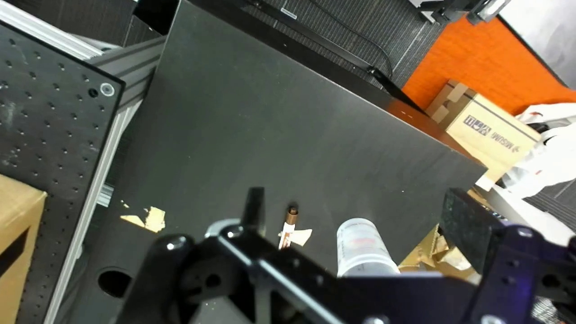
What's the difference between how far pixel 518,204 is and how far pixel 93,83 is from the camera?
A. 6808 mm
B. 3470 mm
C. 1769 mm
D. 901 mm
D
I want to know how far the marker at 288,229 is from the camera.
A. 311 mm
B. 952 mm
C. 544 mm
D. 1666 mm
C
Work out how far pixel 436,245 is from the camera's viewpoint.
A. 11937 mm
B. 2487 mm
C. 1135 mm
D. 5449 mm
C
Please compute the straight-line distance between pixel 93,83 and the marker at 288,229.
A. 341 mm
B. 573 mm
A
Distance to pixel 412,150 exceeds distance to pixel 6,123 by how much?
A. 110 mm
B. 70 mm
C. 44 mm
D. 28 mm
A
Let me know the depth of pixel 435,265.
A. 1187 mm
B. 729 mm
A
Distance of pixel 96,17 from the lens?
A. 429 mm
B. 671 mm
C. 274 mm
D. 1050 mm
D
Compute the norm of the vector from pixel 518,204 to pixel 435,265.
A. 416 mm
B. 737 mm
A
